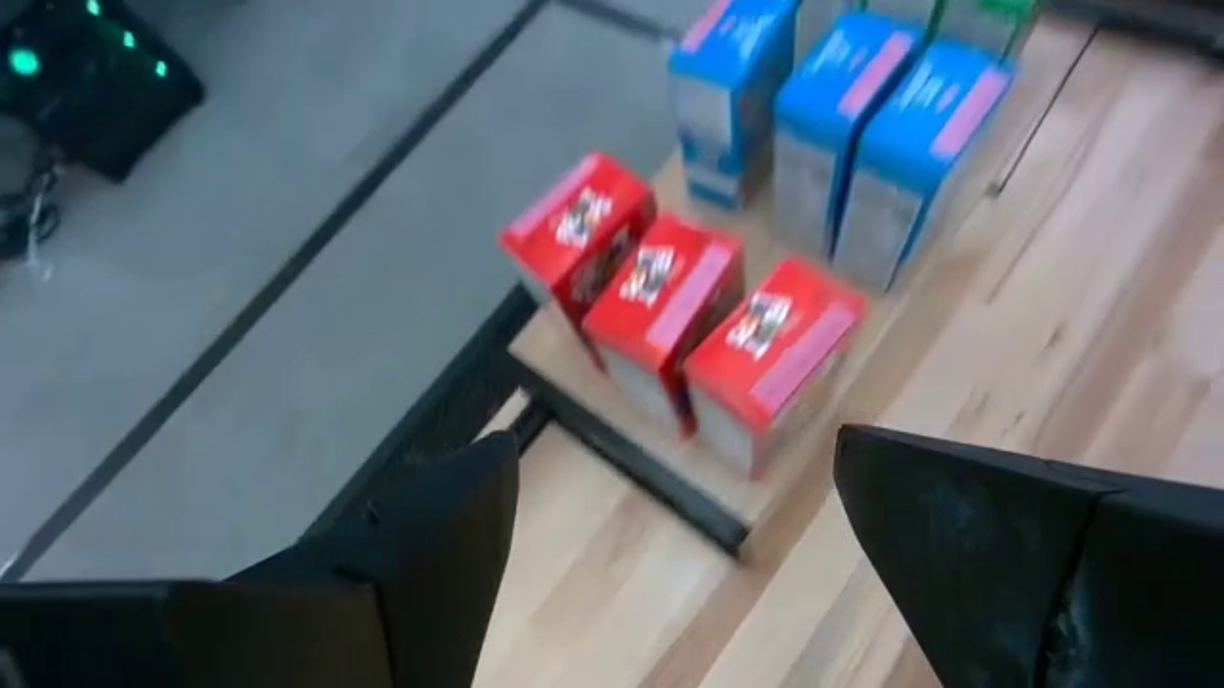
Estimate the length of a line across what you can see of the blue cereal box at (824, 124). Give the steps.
True size ≈ 4.4 cm
Edge pixels: (776, 104), (857, 139)
Size in the image = sqrt((857 - 776)^2 + (139 - 104)^2) = 88 px
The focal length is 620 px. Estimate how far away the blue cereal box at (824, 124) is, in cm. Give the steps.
Depth = focal length * true size / size in the image = 620 * 4.4 / 88 = 31.0 cm
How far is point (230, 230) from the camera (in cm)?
195.5
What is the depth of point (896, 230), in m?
0.332
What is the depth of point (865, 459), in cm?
9.5
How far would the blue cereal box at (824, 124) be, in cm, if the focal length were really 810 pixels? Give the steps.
Depth = focal length * true size / size in the image = 810 * 4.4 / 88 = 40.5 cm
